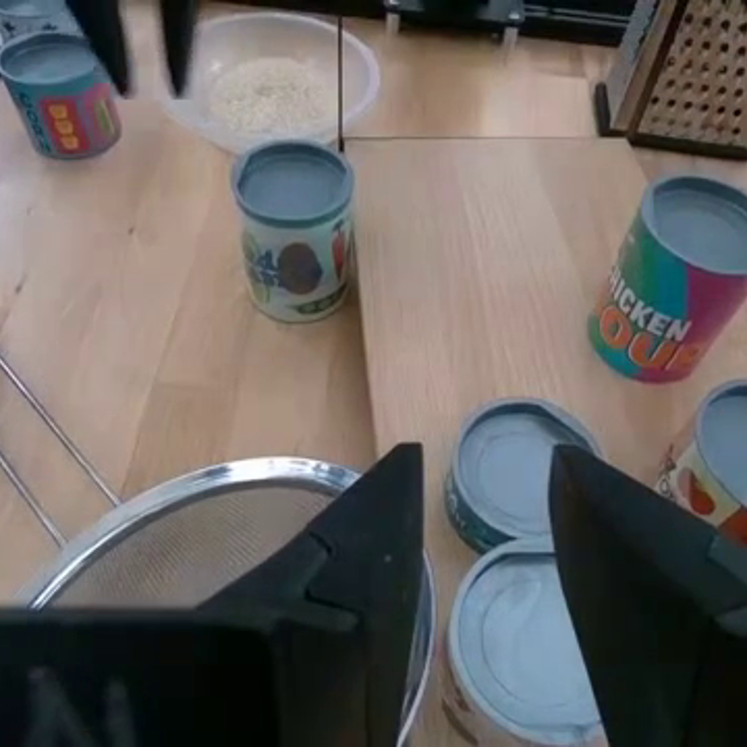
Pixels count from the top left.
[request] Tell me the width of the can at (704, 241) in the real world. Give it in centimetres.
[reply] 6.1cm
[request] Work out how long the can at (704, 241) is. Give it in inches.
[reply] 4.0in
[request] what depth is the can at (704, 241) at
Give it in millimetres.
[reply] 308mm
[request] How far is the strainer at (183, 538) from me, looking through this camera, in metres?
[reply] 0.304m
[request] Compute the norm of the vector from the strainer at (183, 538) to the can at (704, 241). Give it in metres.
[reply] 0.272m
